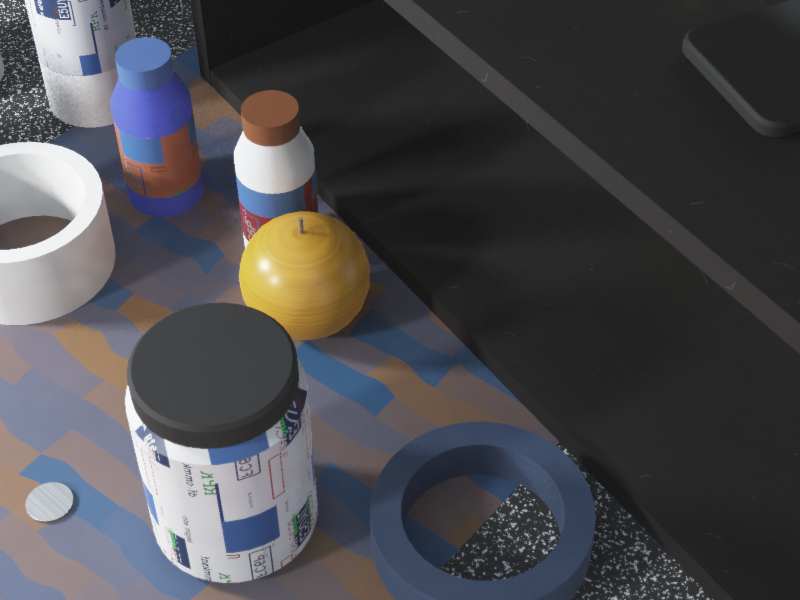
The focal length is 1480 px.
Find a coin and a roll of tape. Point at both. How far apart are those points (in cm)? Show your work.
Coin: at (49, 502), depth ≈ 71.8 cm
Roll of tape: at (481, 458), depth ≈ 72.0 cm
Gap across the image ≈ 21.1 cm
Depth gap = 72.0 - 71.8 = 0.2 cm
Straight-line distance = √(gap across the image² + depth gap²) = √(21.1² + 0.2²) = 21.1 cm
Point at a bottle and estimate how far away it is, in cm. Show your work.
Position in the image: (273, 161)
Edges: (266, 90), (281, 215)
Span in pixels = √((281 - 266)² + (215 - 90)²) = 126 px
Real span ≈ 6.7 cm
Depth = focal length × real span / span in pixels = 1480 × 6.7 / 126 = 78.7 cm
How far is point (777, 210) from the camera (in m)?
0.577
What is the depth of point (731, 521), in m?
0.694
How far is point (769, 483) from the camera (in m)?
0.708
